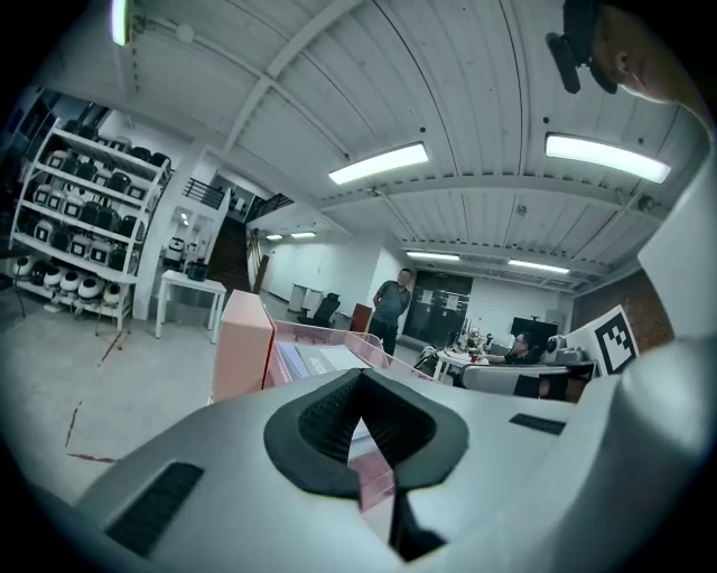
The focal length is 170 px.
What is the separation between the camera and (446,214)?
8.435 feet

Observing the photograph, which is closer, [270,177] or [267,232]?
[270,177]

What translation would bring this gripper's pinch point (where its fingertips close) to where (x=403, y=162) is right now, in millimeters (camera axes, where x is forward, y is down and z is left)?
(1249, -1212, -406)

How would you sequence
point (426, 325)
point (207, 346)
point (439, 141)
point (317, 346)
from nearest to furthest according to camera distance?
1. point (317, 346)
2. point (439, 141)
3. point (207, 346)
4. point (426, 325)

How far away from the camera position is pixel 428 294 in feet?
15.95

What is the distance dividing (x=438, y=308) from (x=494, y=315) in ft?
5.08

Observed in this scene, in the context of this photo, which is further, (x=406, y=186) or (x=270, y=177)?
(x=270, y=177)

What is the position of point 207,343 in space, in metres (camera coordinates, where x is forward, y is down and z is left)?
(1.731, 0.764, 2.015)

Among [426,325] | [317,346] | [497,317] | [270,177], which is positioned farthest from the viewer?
[426,325]

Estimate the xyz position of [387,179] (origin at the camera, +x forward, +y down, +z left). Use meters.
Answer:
(2.198, -1.539, -0.394)

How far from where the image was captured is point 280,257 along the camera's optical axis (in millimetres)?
5681

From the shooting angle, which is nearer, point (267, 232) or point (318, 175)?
point (318, 175)

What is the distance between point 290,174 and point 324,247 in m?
2.28

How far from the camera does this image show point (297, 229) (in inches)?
192.91

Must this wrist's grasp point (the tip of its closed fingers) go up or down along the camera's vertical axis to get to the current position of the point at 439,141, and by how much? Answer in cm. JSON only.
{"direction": "up", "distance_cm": 154.5}

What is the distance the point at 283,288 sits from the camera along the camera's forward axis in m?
5.21

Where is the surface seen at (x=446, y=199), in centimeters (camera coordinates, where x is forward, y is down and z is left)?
(222.7, -129.8, -130.4)

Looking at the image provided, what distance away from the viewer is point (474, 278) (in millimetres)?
4190

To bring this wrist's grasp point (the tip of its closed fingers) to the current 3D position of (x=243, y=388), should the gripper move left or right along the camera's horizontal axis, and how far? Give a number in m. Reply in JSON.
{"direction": "left", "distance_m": 0.144}

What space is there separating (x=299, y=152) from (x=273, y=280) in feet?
15.13

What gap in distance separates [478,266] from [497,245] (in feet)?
2.92

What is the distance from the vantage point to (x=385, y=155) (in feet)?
4.38

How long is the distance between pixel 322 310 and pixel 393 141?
120.06 inches

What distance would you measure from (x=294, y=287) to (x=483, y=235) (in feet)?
14.63

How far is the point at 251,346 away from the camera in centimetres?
16.3

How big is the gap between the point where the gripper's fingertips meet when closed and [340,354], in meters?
0.28

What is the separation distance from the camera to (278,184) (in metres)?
2.53
